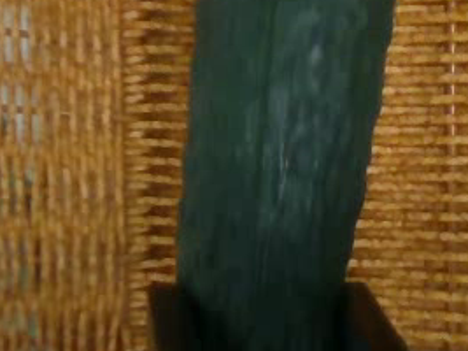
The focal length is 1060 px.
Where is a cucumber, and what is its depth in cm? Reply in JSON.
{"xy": [290, 121], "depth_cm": 17.5}
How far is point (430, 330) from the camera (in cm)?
27.6
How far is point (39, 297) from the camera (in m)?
0.30
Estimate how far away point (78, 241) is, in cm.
30.5
